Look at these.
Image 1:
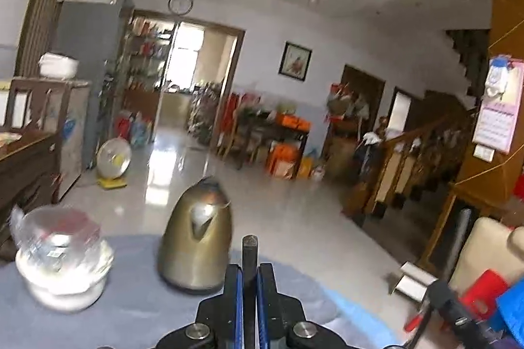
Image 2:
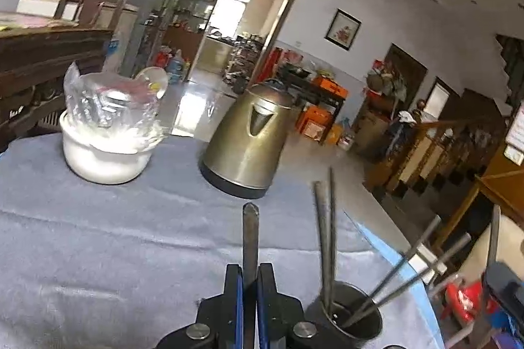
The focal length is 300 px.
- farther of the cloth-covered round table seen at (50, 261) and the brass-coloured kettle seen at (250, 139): The brass-coloured kettle
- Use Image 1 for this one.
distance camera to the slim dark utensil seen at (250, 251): 0.126 metres
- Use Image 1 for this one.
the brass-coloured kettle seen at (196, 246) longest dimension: 0.236 metres
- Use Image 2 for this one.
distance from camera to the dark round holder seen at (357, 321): 0.292 metres
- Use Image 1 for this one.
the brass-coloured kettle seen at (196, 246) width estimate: 0.132 metres
